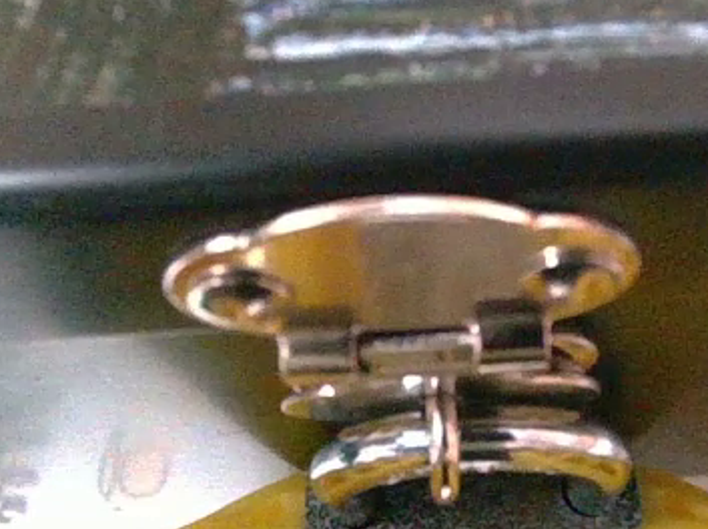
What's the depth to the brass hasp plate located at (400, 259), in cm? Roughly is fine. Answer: The brass hasp plate located at (400, 259) sits about 5 cm away.
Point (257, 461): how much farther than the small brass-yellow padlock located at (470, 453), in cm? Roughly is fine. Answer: 3 cm more distance.
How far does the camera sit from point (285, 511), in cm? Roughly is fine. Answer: It's 8 cm away.
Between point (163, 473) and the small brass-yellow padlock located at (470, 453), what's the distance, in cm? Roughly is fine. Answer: Looks like 5 cm.
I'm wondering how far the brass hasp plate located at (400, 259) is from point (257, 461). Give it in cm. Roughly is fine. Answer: Close to 5 cm.
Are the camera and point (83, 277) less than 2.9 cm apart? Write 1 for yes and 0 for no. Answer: 0
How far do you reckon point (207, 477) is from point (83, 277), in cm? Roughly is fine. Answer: ~5 cm
